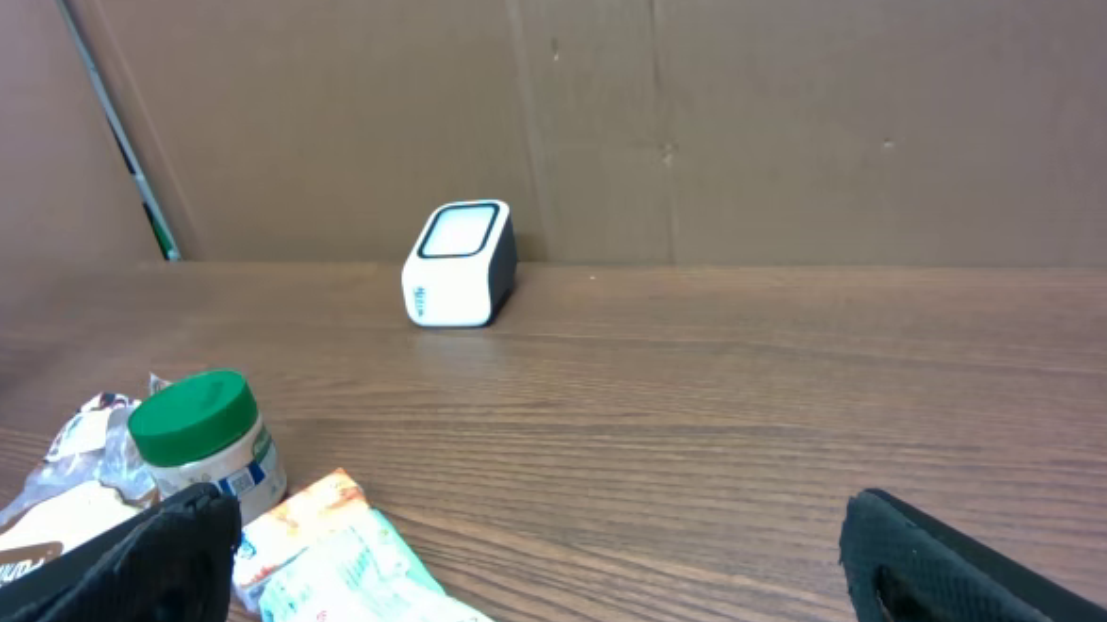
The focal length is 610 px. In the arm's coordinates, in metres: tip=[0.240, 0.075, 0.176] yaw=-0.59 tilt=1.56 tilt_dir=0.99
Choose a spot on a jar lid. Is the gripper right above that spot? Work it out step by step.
Jar lid: at (195, 417)
Going straight down, the gripper lands: below the picture
Error right in the picture ~ -0.223 m
Error up in the picture ~ 0.208 m
Picture right, in the arm's axes = (cos(yaw), sin(yaw)) = (cos(-0.59), sin(-0.59)) = (0.831, -0.556)
Picture up, in the arm's axes = (-sin(yaw), cos(yaw)) = (0.556, 0.831)
Move = error right * picture right + error up * picture up = -0.223 * (0.831, -0.556) + 0.208 * (0.556, 0.831) = (-0.070, 0.297) m
Target = tip + move = (0.240, 0.075) + (-0.070, 0.297) = (0.170, 0.372) m
Length of the move = sqrt((-0.070)**2 + 0.297**2) = 0.305 m
Lined up (within 0.02 m)? 0.305 >= 0.02, so no
